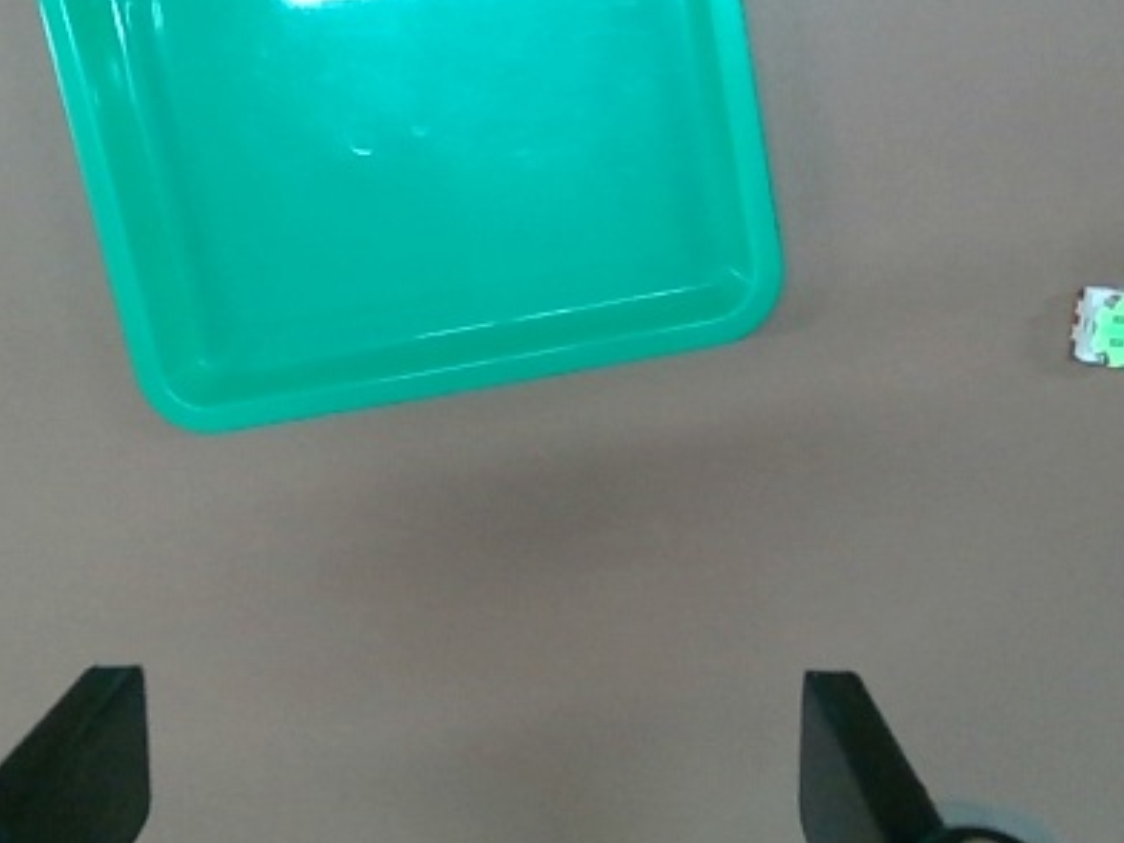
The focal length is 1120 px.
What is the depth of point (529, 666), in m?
0.62
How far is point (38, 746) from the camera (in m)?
0.13
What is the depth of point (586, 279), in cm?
57.8
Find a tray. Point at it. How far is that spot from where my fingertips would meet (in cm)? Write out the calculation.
Where the fingertips would meet: pixel (478, 696), depth ≈ 16.4 cm
Tray: pixel (414, 118), depth ≈ 56.7 cm
Forward = object depth - fingertip depth = 56.7 - 16.4 = 40.3 cm
Right of the fingertips ≈ -5.8 cm
Down from the fingertips ≈ -14.3 cm
Straight-line distance = sqrt(forward^2 + right^2 + down^2) = sqrt(40.3^2 + (-5.8)^2 + (-14.3)^2) = 43.2 cm
